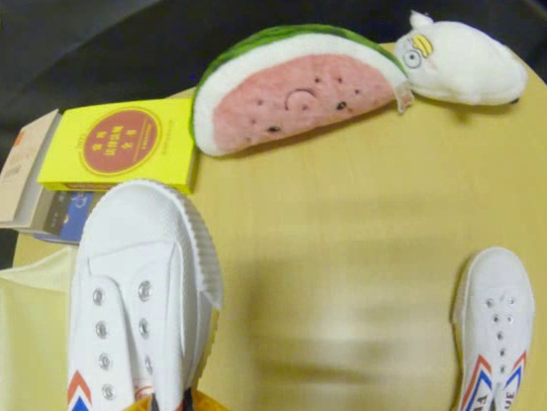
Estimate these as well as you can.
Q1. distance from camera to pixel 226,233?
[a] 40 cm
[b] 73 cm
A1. a

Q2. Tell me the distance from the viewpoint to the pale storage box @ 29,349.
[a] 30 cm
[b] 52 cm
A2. a

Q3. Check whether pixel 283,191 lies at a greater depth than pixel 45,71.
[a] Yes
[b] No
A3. b

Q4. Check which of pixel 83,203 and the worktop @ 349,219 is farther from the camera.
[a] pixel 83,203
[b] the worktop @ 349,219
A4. a

